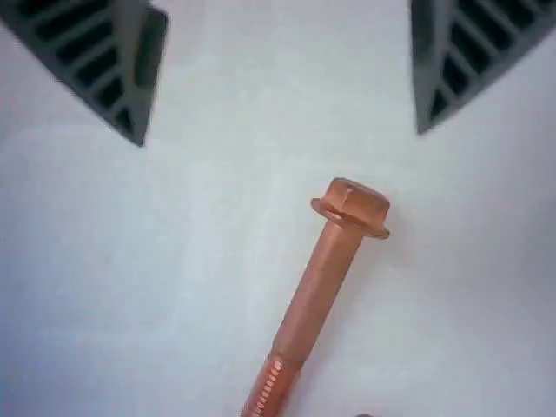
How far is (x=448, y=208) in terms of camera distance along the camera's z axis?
0.21 meters

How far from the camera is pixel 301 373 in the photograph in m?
0.21

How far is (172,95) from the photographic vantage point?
0.708 feet

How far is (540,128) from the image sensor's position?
21.0cm

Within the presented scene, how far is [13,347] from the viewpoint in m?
0.21

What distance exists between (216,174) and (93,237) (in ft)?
0.25

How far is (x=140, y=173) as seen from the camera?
215mm

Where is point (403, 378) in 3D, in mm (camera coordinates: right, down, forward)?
(66, 88, 206)

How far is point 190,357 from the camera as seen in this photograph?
0.21m

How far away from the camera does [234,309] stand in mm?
210

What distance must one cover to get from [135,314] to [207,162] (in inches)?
3.56

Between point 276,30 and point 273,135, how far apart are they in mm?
57

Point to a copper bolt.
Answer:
[327,287]

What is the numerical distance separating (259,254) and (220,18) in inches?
5.15

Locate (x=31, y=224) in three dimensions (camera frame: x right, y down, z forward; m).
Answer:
(-0.134, 0.008, 0.215)
